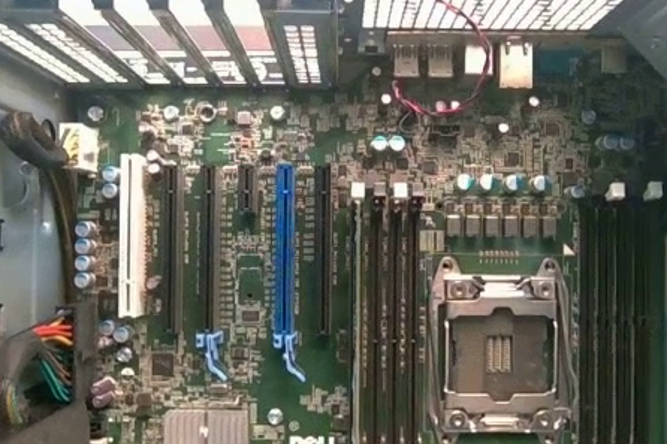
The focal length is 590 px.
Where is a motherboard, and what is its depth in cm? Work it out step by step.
Position in the image: (337, 268)
Opposite edges: (99, 301), (660, 301)
Size in pixels = 660 - 99 = 561 px
Actual size ≈ 30.8 cm
Depth = focal length · actual size / size in pixels = 590 · 30.8 / 561 = 32.4 cm
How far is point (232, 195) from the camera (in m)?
0.324
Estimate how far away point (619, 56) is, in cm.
30.4
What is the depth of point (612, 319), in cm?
32.2
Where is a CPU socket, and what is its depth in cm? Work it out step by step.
Position in the image: (497, 365)
Opposite edges: (499, 275), (499, 432)
Size in pixels = 432 - 275 = 157 px
Actual size ≈ 8.5 cm
Depth = focal length · actual size / size in pixels = 590 · 8.5 / 157 = 31.9 cm
